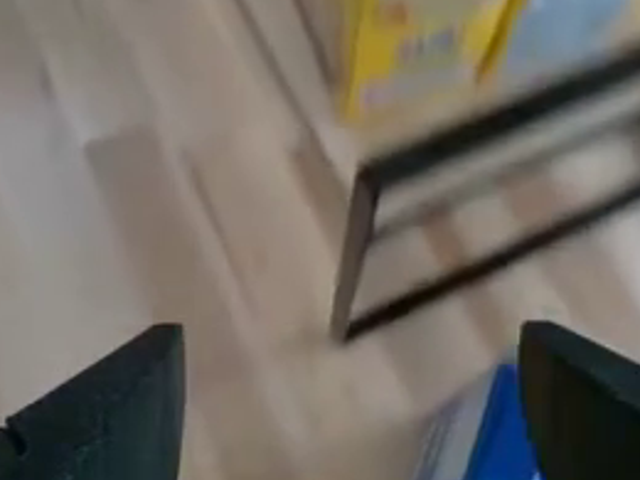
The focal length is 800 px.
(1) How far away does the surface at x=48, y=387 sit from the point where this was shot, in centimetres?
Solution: 35.9cm
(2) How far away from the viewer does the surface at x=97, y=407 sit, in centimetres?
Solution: 7.8cm
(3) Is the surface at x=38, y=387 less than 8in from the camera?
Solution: No
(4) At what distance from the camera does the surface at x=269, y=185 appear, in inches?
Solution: 15.7in
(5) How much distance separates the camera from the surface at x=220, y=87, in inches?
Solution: 16.4in
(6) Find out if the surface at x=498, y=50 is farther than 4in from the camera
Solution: Yes
